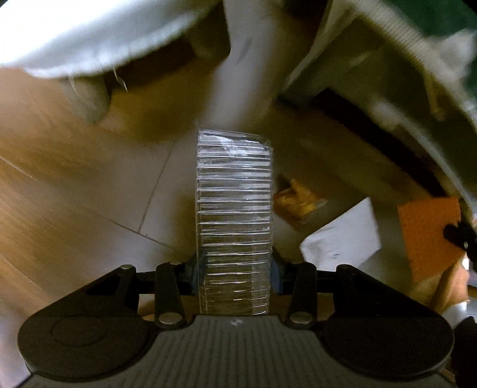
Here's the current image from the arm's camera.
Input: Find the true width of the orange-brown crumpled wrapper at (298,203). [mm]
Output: Approximately 47 mm
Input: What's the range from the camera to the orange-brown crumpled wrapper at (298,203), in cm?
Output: Approximately 24.3 cm
